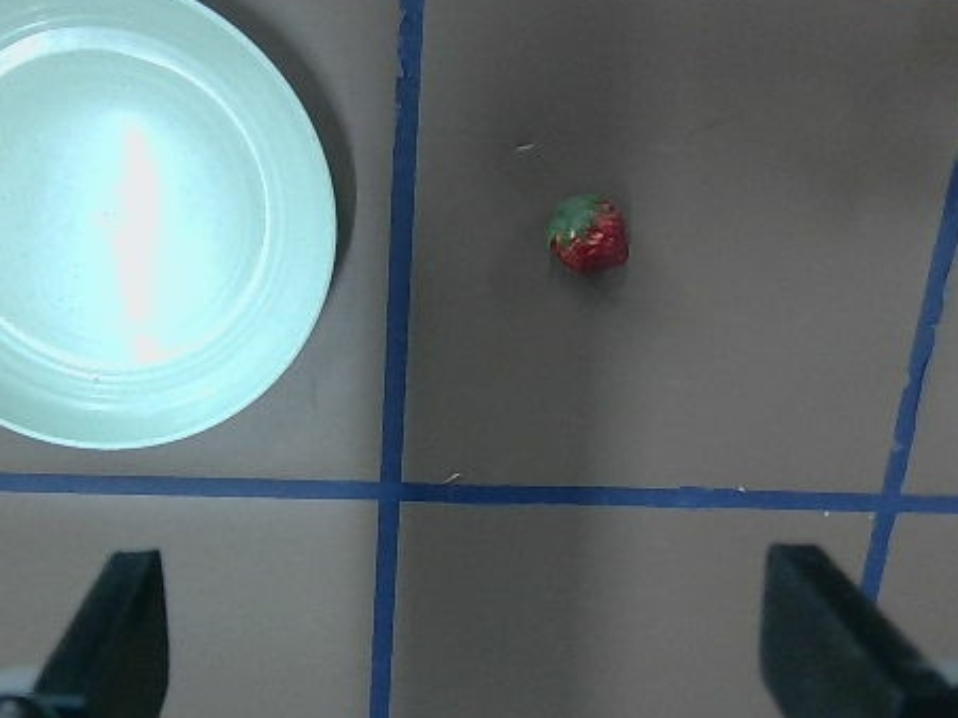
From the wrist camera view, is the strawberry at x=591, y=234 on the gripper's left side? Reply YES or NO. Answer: NO.
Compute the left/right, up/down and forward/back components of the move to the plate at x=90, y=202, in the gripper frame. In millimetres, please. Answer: Left: 145 millimetres, up: 36 millimetres and forward: 272 millimetres.
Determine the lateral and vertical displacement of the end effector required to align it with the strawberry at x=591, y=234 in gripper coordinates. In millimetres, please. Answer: Right: 65 millimetres and up: 24 millimetres.
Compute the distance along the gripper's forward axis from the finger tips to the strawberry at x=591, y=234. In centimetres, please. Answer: 26.1 centimetres.
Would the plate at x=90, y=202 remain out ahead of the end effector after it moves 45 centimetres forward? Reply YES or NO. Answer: NO.
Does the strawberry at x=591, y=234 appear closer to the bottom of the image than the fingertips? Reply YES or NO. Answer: NO.
